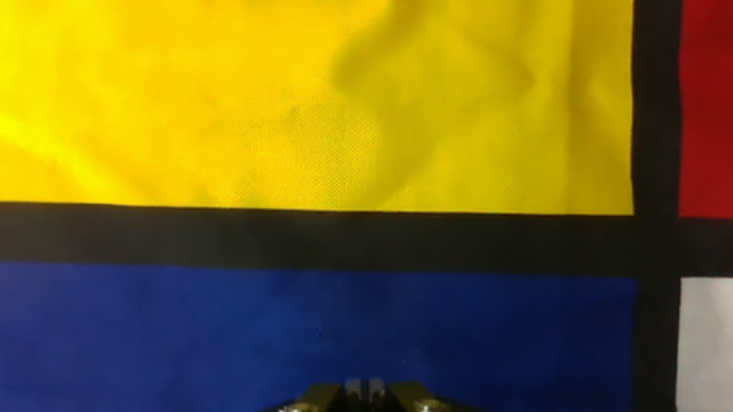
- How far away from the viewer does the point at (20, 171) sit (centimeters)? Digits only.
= 30.0
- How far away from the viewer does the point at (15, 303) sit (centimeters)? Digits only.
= 30.2
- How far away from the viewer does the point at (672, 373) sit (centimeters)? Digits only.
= 29.8
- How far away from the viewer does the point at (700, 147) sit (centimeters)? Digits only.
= 29.4
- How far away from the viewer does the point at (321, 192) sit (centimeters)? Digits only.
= 29.8
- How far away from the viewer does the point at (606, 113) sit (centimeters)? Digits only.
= 29.5
